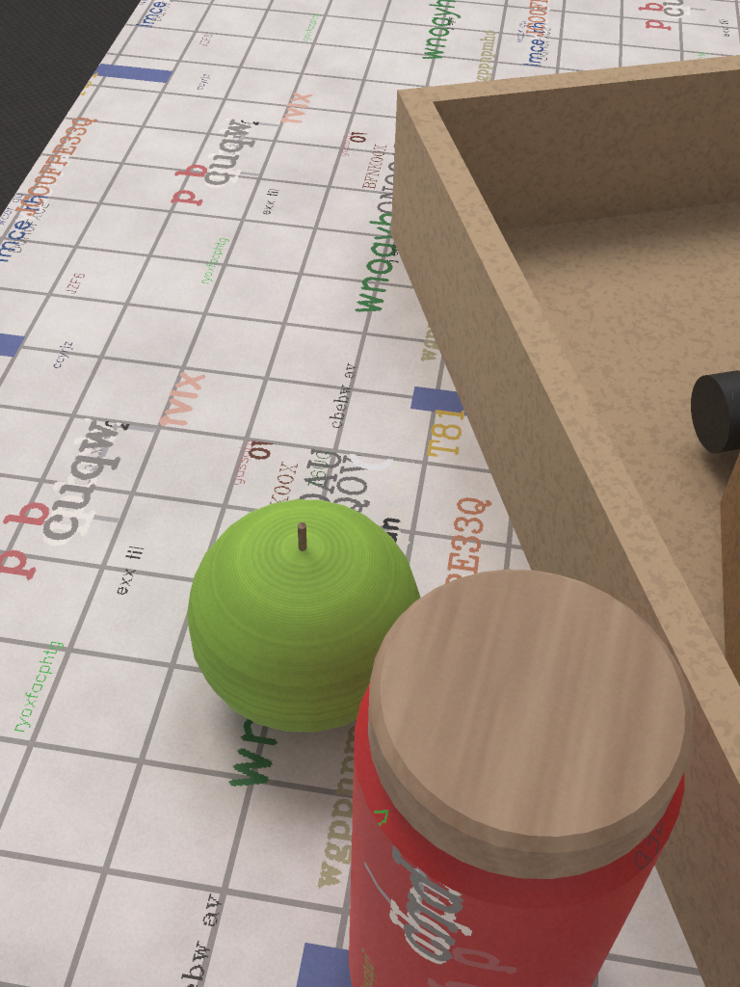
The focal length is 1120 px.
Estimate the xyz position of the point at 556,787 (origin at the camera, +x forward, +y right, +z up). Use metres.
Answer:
(0.195, 0.032, -0.051)

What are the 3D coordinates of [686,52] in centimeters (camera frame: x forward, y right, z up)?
(66.9, 18.9, 26.3)

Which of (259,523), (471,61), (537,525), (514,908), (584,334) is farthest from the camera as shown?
(471,61)

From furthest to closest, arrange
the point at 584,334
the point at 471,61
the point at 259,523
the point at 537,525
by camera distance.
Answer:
the point at 471,61, the point at 584,334, the point at 537,525, the point at 259,523

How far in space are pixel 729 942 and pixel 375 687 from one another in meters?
0.150

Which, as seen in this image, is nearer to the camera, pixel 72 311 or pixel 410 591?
pixel 410 591

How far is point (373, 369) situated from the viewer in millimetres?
479

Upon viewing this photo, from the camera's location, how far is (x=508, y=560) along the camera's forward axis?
412mm

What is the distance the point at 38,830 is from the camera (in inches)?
13.37

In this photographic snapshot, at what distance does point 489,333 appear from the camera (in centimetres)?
41.2

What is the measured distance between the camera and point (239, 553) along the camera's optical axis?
1.085ft

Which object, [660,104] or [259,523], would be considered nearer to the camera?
[259,523]

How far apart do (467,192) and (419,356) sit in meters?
0.077

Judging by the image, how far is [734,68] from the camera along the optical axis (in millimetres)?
505

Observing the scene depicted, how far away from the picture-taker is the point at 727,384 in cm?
41.6

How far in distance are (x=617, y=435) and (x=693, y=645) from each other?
166mm

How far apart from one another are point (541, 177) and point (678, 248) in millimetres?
75

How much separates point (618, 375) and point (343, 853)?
23.9 cm

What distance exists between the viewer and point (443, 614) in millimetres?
218

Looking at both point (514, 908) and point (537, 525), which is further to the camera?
point (537, 525)

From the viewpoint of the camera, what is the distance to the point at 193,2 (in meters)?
0.697

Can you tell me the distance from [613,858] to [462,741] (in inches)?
1.31

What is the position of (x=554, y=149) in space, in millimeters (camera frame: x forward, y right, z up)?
(514, 85, 157)
